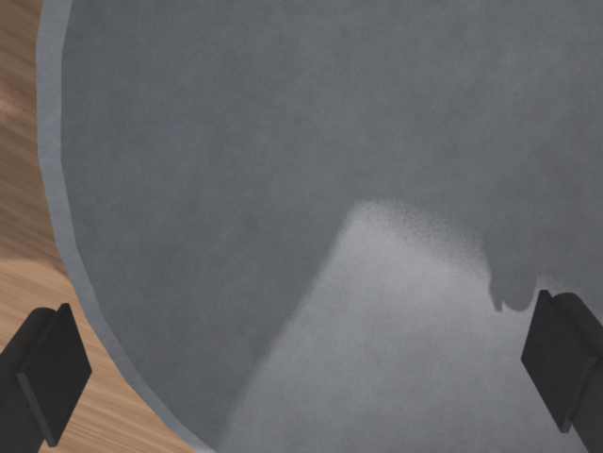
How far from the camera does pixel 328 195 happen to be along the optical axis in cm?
11.2

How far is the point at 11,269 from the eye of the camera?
132mm

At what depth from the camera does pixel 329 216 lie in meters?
0.12

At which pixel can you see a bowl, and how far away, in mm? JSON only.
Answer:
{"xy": [327, 210], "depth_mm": 114}

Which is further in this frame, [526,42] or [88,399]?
[88,399]

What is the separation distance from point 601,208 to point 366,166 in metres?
0.06

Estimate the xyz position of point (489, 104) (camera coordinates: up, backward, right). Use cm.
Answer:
(2.6, -10.1, 4.0)

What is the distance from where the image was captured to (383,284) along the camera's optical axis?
0.12 meters

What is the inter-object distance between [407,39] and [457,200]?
39 mm

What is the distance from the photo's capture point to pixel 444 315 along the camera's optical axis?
12.7 centimetres

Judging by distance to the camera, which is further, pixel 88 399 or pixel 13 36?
pixel 88 399

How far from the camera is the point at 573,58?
0.10m

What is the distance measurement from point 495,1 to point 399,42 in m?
0.02

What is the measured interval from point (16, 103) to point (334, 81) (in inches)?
2.83

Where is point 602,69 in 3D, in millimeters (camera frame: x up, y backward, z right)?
(32, -97, 61)

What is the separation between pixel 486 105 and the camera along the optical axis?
0.10 meters

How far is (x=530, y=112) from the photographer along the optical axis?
10.2 centimetres

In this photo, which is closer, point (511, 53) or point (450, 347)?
point (511, 53)
